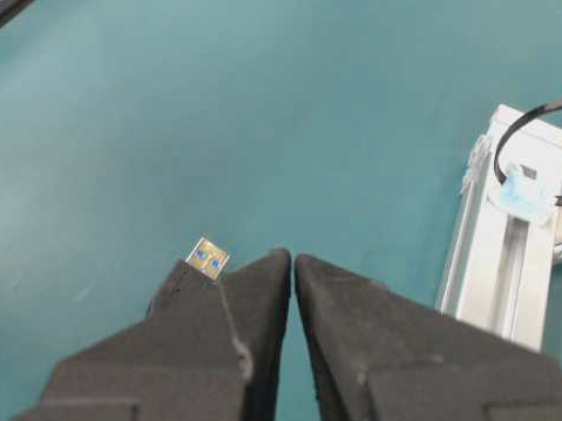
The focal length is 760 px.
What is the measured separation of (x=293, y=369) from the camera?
0.24 metres

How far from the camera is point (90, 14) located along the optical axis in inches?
13.39

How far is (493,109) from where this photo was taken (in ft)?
1.11

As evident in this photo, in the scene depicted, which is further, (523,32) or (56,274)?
(523,32)

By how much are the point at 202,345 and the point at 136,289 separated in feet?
0.56

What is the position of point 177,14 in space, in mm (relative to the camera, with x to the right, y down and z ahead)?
(-47, -88, 349)

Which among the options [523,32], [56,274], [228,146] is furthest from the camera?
[523,32]

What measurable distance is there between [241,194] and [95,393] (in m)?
0.21

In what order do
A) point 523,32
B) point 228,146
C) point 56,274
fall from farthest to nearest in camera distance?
point 523,32
point 228,146
point 56,274

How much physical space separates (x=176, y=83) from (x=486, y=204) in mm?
135

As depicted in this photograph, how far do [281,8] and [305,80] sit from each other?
0.05 m

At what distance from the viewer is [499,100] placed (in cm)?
34.4

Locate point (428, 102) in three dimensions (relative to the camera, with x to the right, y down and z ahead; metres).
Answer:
(0.064, -0.047, 0.334)

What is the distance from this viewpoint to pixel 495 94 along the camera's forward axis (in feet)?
1.14

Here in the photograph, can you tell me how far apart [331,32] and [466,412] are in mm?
299

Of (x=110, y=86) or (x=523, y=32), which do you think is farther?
(x=523, y=32)

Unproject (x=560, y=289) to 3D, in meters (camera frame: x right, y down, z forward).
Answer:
(0.103, 0.029, 0.278)

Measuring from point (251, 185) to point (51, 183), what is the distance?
0.07m

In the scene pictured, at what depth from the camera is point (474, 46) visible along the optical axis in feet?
1.20

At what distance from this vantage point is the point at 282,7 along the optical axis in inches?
14.27

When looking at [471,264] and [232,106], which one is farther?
[232,106]

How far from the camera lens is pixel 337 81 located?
332 mm

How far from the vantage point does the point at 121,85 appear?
0.31 m
